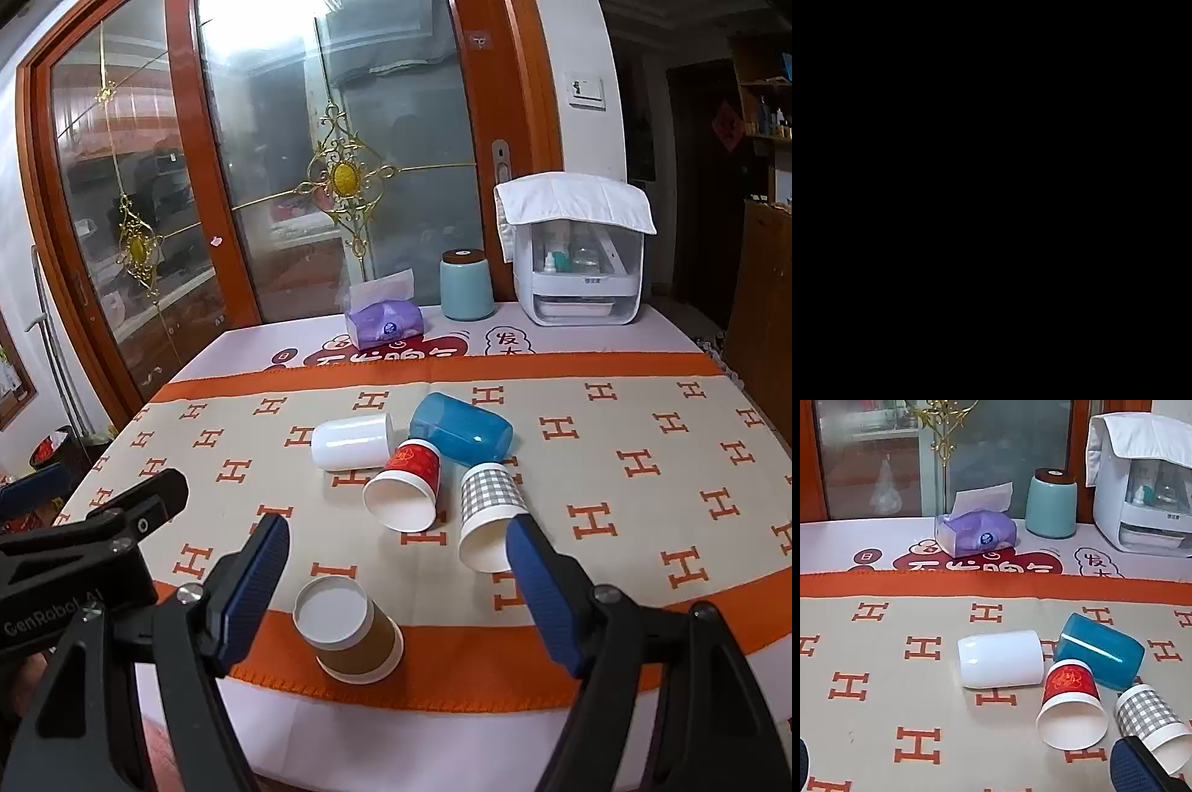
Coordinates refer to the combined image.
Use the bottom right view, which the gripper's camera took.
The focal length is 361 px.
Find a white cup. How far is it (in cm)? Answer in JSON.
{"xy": [1001, 659], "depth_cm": 38.6}
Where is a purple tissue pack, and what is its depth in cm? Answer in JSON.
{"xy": [974, 530], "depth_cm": 64.4}
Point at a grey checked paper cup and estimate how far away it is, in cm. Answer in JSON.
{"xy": [1156, 726], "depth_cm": 29.1}
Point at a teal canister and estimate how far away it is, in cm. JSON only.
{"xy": [1051, 505], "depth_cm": 68.4}
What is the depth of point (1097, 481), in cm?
72.2
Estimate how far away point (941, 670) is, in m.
0.439
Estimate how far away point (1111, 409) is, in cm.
64.8
